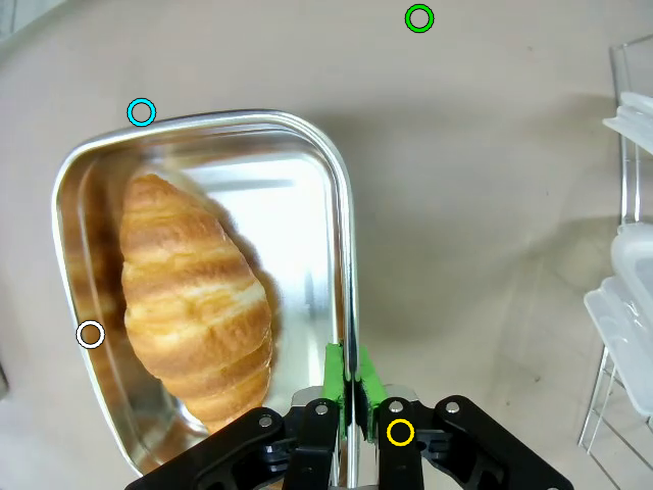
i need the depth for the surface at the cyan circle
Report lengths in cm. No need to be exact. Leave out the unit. 20
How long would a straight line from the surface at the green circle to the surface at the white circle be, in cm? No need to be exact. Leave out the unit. 24
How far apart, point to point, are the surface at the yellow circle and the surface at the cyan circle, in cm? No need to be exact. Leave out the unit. 22
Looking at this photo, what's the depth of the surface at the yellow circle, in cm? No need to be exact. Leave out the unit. 10
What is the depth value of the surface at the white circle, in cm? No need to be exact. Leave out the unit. 15
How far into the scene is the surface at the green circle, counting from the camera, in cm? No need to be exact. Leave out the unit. 17
